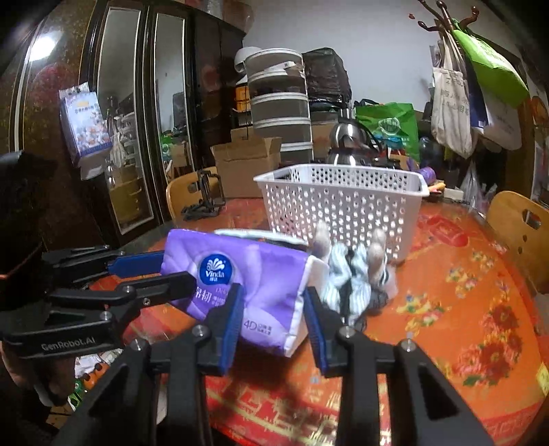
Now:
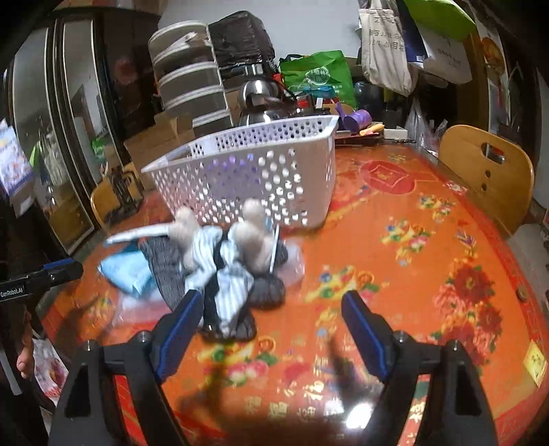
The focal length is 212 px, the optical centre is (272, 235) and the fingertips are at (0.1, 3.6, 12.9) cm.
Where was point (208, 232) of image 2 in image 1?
[341, 246]
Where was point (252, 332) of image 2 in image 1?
[364, 328]
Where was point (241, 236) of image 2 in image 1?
[377, 253]
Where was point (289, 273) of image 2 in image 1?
[389, 290]
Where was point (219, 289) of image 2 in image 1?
[353, 290]
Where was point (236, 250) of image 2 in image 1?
[366, 263]
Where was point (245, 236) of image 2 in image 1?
[379, 254]
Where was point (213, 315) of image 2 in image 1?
[347, 309]
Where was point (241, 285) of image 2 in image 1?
[369, 290]
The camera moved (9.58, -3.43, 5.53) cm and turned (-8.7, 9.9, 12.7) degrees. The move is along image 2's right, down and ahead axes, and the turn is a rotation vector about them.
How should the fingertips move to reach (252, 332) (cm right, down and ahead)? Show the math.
In image 1: (364, 328)
Lens distortion: too large to triangulate
Depth: about 16.4 cm
Right of the camera: about -1.7 cm
Down from the camera: about 8.2 cm
Offset = (right, down, depth) - fingertips = (-1.7, 8.2, 16.4) - (0.1, 3.6, 12.9) = (-1.8, 4.6, 3.5) cm
Is that point where the fingertips would close? no
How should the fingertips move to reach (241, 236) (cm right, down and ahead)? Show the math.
In image 1: (377, 253)
Lens distortion: too large to triangulate
Depth: about 16.6 cm
Right of the camera = (x - centre x) * depth / focal length = (241 - 272) * 16.6 / 212 = -2.4 cm
Down from the camera = (y - centre y) * depth / focal length = (236 - 235) * 16.6 / 212 = 0.1 cm
Offset = (right, down, depth) - fingertips = (-2.4, 0.1, 16.6) - (0.1, 3.6, 12.9) = (-2.5, -3.5, 3.7) cm
Is that point where the fingertips would close? no
